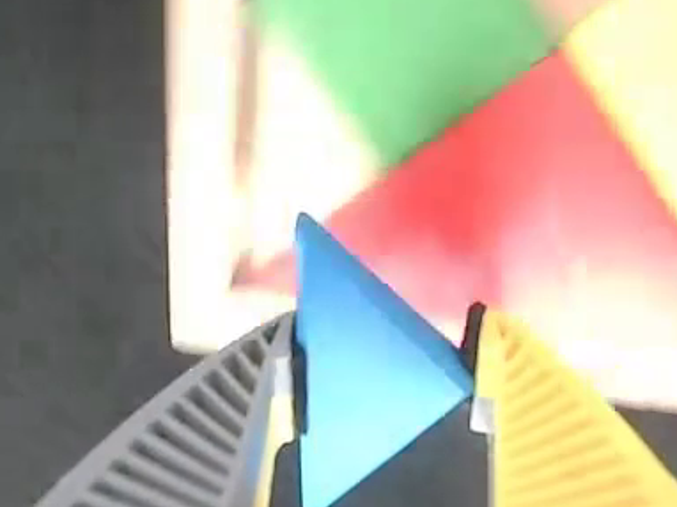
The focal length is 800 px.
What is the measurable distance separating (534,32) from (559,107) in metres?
0.01

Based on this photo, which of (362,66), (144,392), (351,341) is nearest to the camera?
(351,341)

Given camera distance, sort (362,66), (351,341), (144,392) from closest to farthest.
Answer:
(351,341) → (362,66) → (144,392)

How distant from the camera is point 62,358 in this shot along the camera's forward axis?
0.573 ft

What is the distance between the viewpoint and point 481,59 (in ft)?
0.45

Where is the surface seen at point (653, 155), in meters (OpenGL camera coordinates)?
(0.055, 0.017, -0.139)

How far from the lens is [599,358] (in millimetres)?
157

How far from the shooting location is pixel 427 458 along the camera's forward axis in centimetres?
17.3

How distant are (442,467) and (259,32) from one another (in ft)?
0.32

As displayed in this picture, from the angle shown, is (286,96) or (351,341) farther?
(286,96)

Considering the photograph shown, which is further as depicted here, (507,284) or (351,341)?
(507,284)

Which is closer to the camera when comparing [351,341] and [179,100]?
[351,341]

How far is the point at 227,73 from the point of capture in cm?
14.2

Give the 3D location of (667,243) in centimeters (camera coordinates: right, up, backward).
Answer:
(6.0, 0.2, -14.5)

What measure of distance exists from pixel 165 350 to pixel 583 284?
0.280ft

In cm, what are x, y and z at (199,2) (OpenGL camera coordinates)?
(-2.4, 4.3, -13.6)

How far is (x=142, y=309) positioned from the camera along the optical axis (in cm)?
16.6

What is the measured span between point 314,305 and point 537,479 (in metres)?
0.04

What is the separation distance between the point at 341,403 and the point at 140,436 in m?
0.03

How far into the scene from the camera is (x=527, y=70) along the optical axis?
0.14 meters

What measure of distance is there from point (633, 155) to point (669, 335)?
0.04m

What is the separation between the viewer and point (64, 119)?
5.89 inches

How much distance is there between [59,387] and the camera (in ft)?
0.58
